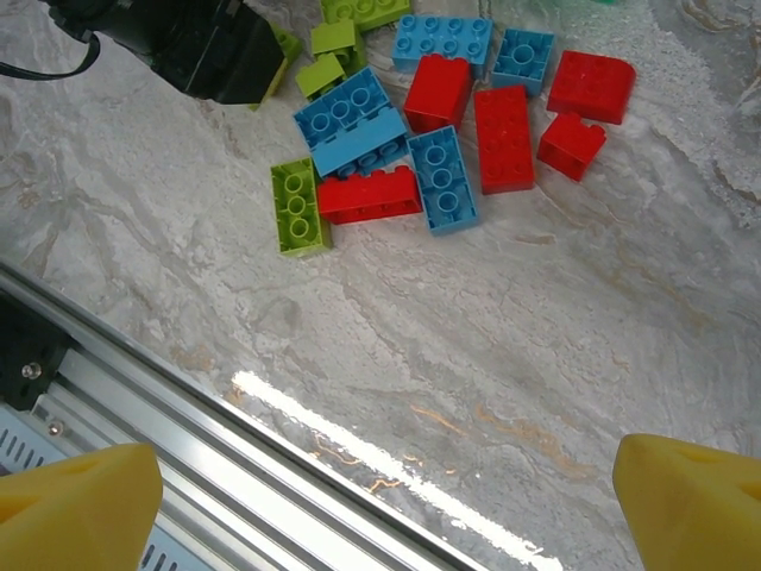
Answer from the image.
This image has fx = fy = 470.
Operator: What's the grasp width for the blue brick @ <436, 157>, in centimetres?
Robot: 3.1 centimetres.
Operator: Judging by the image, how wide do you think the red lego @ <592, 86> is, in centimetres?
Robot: 4.6 centimetres.
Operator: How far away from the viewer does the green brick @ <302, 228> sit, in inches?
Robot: 12.7 inches.
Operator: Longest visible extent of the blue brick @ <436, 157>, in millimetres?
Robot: 67 millimetres.
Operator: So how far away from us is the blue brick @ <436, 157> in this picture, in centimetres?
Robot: 30.4 centimetres.
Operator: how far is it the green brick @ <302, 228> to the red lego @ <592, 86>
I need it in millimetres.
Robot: 206 millimetres.
